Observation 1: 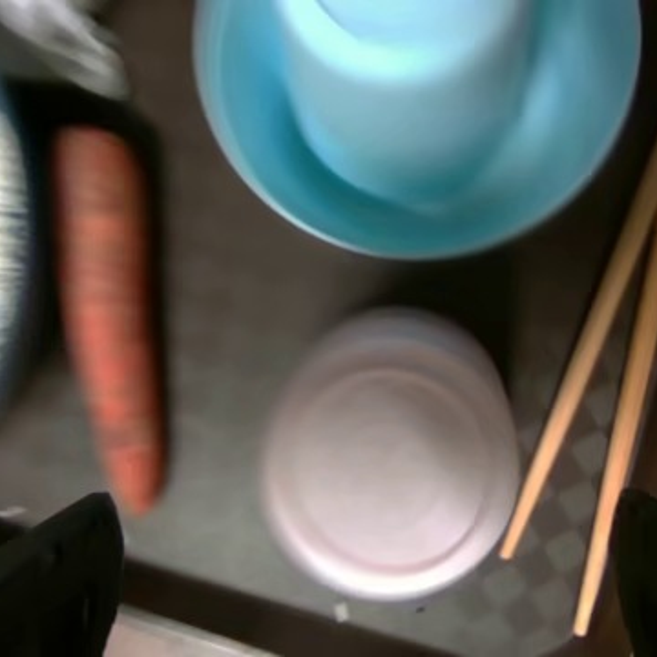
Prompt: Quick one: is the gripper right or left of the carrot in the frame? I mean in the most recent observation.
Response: Right.

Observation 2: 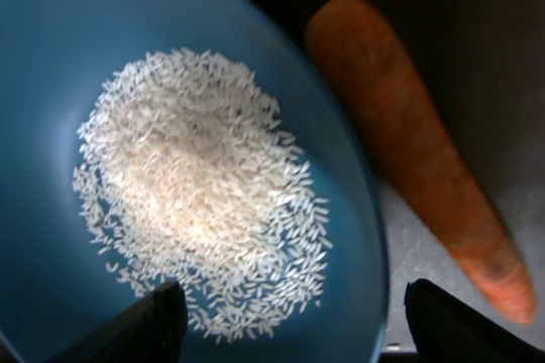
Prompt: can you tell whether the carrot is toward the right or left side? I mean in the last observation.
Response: Right.

